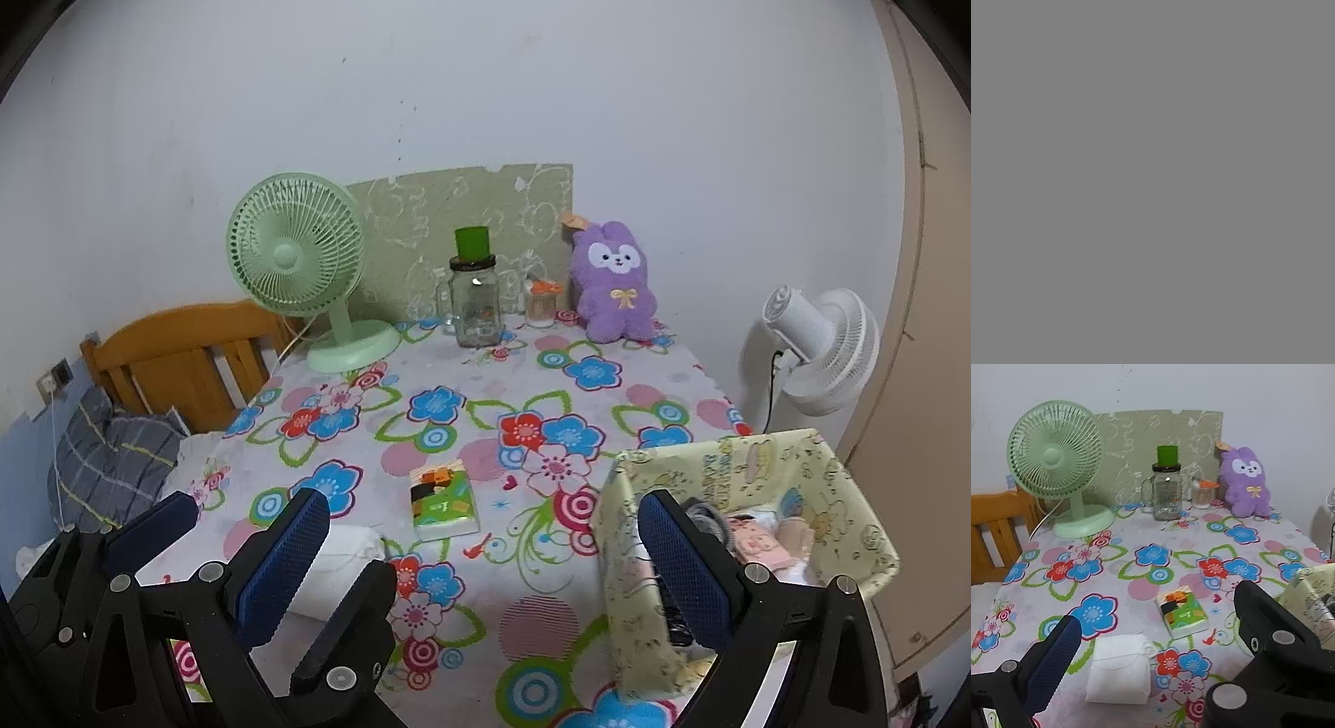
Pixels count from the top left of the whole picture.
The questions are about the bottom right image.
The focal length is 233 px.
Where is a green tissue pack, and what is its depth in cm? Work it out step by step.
Pixel: (1181, 613)
Edges: (1164, 620), (1200, 605)
Size in the image = sqrt((1200 - 1164)^2 + (620 - 605)^2) = 39 px
True size: about 5.4 cm
Depth = focal length * true size / size in the image = 233 * 5.4 / 39 = 32.3 cm
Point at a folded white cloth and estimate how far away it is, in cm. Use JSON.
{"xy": [1119, 669], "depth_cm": 24.2}
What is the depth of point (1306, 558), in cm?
44.9
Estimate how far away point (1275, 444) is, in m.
0.661
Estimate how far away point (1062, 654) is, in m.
0.088
